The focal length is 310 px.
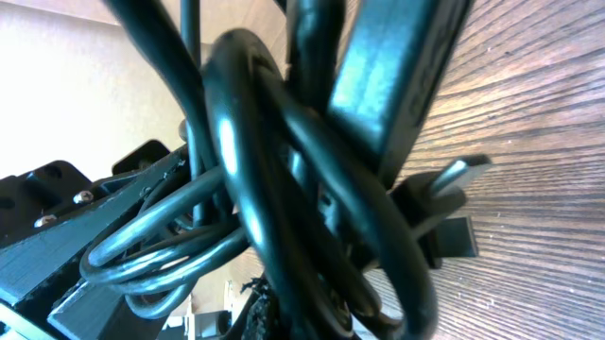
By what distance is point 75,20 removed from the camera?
77.9 centimetres

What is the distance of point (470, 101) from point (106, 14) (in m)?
0.847

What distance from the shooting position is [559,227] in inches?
5.75

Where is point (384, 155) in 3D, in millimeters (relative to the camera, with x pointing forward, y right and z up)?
(63, 17, 3)

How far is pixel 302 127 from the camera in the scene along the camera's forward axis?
61mm

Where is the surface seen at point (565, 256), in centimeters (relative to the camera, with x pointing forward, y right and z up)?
(14.4, 12.6, -4.2)

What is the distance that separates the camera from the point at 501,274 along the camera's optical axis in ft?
0.560

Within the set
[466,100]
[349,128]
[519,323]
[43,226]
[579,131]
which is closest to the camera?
[349,128]

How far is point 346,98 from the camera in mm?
63

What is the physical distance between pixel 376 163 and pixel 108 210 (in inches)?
3.89

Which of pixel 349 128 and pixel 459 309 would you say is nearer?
pixel 349 128

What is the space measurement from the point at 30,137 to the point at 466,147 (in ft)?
3.101

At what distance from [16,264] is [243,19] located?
747 millimetres

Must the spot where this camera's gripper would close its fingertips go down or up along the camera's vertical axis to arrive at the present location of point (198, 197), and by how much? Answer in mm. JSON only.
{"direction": "up", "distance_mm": 27}

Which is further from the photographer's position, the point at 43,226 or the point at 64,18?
the point at 64,18

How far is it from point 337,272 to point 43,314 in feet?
0.380

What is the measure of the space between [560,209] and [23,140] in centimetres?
99.6

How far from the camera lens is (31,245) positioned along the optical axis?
0.347 ft

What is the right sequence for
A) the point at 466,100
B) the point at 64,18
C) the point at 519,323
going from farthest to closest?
the point at 64,18 > the point at 466,100 > the point at 519,323

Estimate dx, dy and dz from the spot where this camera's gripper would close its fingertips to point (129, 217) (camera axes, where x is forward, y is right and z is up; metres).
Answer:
(0.018, -0.063, 0.017)

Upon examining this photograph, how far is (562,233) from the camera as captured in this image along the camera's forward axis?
0.474 feet

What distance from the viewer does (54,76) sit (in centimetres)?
76.9

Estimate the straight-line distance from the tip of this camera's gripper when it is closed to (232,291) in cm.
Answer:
81.3

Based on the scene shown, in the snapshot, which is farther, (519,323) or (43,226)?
(519,323)

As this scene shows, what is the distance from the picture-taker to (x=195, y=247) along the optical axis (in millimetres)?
82

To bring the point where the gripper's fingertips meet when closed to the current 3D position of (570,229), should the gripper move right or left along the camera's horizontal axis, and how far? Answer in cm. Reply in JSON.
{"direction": "right", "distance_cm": 12.7}

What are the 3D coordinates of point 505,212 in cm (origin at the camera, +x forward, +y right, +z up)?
(16.9, 11.4, -2.4)
